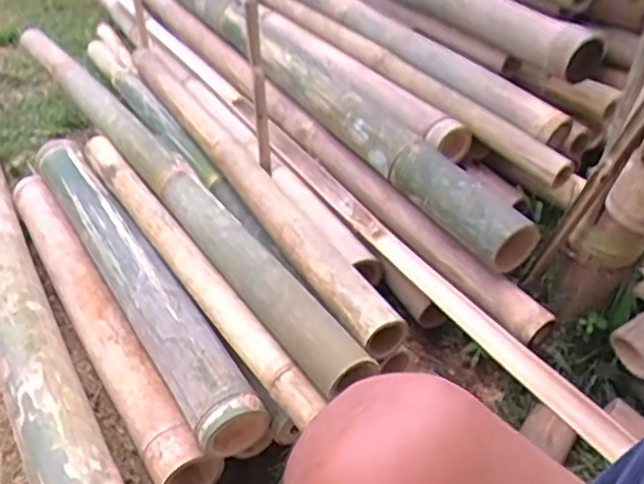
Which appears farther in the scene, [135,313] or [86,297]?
[86,297]

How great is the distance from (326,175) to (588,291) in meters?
0.455

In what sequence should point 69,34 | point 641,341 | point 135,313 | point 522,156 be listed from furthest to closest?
point 69,34 > point 522,156 > point 641,341 > point 135,313

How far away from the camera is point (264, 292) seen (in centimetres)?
72.7

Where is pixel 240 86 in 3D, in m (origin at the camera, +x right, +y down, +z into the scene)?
(-0.166, -0.315, 1.331)

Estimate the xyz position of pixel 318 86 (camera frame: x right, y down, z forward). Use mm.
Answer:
(-7, -270, 1141)

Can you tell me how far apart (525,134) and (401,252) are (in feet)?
0.911

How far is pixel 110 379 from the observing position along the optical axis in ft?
2.564

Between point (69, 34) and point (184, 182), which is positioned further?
point (69, 34)

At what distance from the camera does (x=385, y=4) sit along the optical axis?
1.491 m

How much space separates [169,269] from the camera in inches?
32.87

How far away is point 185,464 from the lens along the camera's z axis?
686mm

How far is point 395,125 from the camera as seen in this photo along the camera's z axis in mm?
1052

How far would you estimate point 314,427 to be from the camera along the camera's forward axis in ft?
1.073

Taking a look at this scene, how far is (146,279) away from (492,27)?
764 mm

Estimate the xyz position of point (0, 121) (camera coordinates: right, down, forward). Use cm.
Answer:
(-67.2, -25.2, 137.1)

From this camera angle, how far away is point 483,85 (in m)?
1.080

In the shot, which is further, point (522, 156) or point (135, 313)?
point (522, 156)

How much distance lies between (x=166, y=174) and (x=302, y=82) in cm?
36.5

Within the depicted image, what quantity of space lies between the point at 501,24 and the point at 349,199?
1.381ft

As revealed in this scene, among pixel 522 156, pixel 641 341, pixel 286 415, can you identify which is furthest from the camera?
pixel 522 156

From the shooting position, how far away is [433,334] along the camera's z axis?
3.292 ft

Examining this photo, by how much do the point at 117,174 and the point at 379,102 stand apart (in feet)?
1.503
